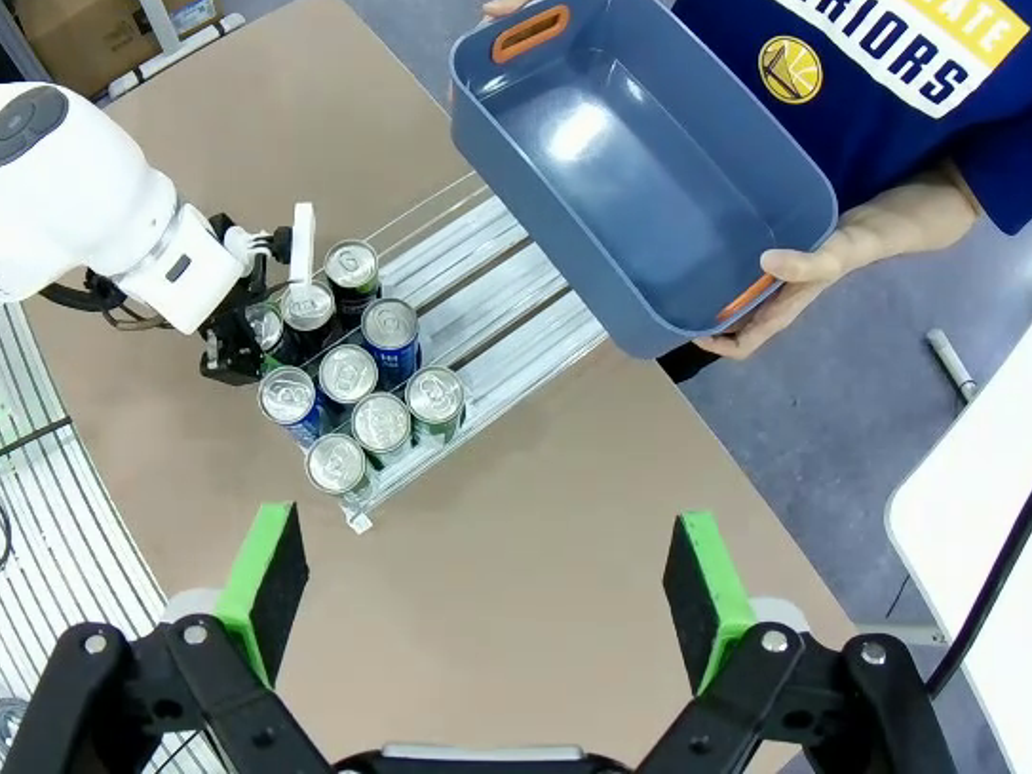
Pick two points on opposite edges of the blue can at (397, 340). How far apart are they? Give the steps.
Physical size ≈ 4.4 cm
Edges: (370, 350), (417, 334)
Apparent size = √((417 - 370)² + (350 - 334)²) = 50 px
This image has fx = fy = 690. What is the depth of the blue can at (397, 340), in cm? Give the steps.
Depth = focal length × physical size / apparent size = 690 × 4.4 / 50 = 60.7 cm
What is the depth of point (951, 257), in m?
1.871
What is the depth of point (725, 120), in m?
0.533
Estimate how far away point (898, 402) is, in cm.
171.7
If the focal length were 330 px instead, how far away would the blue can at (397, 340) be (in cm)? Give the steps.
Depth = focal length × physical size / apparent size = 330 × 4.4 / 50 = 29.0 cm
